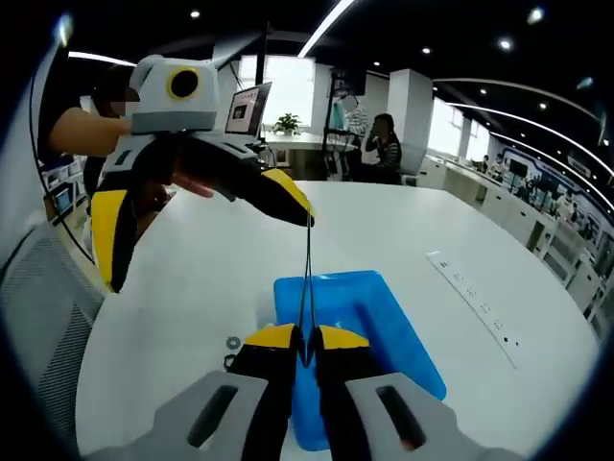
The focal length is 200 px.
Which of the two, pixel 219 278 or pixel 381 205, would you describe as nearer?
pixel 219 278

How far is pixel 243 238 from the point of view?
0.354 metres

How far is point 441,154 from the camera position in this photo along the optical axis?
161.00 inches

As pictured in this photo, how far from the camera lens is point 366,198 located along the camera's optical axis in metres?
0.594

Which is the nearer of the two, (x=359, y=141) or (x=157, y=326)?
(x=157, y=326)

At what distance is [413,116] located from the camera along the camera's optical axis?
3.162m

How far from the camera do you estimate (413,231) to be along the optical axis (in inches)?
17.01

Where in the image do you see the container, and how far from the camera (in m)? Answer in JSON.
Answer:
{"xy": [365, 318], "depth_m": 0.223}

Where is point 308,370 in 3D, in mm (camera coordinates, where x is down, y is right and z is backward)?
(132, 0, -165)

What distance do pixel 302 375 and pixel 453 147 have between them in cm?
608.4

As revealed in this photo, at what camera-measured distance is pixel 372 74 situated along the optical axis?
11.056 ft

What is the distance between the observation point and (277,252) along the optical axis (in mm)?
331

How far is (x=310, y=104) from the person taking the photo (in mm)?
3652

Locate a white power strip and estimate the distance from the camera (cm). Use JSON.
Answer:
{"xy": [477, 289], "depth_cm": 26.6}

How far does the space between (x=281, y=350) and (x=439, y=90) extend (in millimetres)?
5746

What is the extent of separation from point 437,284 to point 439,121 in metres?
5.433

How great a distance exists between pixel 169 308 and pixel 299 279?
176 millimetres

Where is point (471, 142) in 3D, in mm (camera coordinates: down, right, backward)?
(-2668, 4760, -3997)

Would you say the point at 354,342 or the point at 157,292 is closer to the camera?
the point at 354,342
